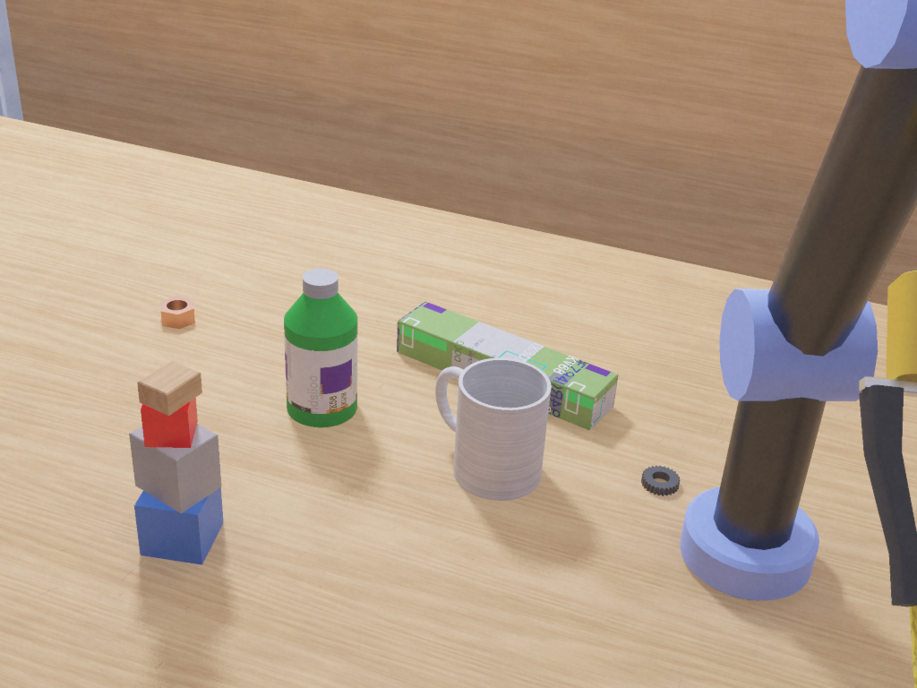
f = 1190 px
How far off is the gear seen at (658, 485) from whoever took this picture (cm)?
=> 98.9 centimetres.
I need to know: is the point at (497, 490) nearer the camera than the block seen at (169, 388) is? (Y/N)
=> N.
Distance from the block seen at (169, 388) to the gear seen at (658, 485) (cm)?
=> 41.2 centimetres.
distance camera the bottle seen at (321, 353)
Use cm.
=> 100.5 centimetres.
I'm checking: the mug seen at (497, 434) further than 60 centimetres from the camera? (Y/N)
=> Y.
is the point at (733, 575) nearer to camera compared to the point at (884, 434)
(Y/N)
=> N.
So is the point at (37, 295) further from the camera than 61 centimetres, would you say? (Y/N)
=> Y.
